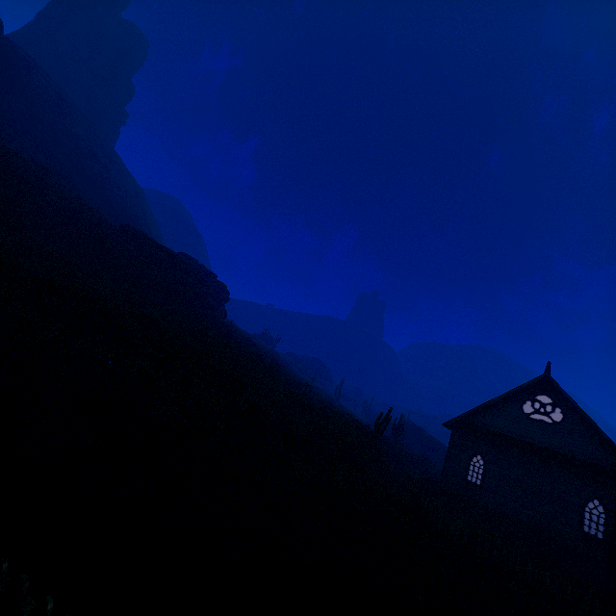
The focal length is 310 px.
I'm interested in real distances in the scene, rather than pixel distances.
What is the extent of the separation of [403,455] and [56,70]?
7791 centimetres

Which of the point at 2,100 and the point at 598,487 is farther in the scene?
the point at 2,100

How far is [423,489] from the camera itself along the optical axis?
22.3 m

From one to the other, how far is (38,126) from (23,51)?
10.9 meters

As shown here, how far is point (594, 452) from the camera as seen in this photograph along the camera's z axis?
18.1m

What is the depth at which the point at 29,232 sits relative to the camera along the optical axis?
21.0 meters

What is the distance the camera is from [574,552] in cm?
1698

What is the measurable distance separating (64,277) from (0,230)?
6713 millimetres

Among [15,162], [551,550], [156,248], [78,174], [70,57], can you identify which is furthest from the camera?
[70,57]

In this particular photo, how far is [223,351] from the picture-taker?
22375mm

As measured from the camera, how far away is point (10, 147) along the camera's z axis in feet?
96.6

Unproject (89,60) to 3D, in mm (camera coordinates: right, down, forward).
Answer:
(-38509, -43780, 54406)

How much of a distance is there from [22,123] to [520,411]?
5803 centimetres

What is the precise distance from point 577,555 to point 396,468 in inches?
499

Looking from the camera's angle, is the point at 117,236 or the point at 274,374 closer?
the point at 274,374

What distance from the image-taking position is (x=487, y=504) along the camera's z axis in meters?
20.0

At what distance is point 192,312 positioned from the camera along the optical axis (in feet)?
99.2

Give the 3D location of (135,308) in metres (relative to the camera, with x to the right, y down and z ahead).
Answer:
(-10.99, 0.03, 19.59)

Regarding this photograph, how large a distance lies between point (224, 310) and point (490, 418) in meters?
33.7

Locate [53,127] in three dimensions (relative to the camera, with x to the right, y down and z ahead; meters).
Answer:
(-33.71, -23.90, 40.78)

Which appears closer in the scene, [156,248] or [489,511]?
[489,511]

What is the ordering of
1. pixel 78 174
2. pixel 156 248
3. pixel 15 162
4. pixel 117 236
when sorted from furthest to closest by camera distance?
pixel 78 174 > pixel 156 248 > pixel 117 236 > pixel 15 162

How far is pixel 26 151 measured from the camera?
108 ft
